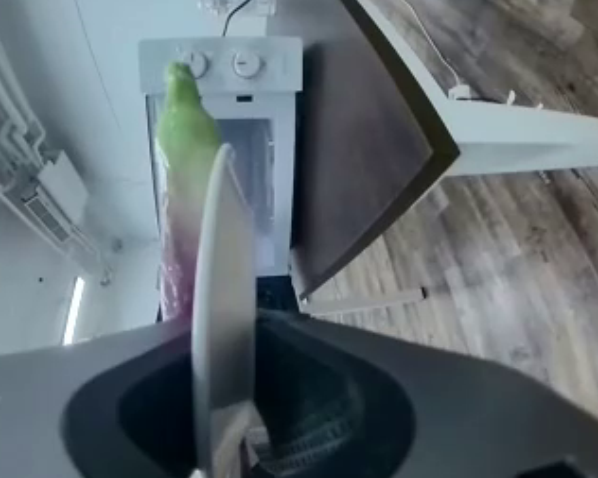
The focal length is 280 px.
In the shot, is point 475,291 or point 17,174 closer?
point 475,291

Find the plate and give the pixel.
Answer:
(220,293)

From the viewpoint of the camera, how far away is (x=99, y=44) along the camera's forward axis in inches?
63.34

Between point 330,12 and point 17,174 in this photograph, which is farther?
point 17,174

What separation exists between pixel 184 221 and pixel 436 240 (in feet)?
4.406

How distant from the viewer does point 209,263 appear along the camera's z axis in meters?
0.091

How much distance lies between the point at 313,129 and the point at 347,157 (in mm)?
120

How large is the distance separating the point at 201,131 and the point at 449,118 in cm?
19.9

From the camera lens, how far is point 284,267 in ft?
1.788

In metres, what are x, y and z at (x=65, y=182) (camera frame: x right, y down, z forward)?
(-2.649, -0.522, 2.556)

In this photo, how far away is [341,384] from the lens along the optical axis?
7.8 centimetres

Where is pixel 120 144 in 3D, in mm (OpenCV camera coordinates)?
(-2008, -999, 2682)

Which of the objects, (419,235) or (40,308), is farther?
(40,308)

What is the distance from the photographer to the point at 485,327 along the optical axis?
1028 millimetres

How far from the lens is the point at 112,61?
5.854ft

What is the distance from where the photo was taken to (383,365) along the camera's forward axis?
0.078m

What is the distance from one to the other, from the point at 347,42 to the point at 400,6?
139.6 cm

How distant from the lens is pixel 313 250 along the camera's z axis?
44.6 cm
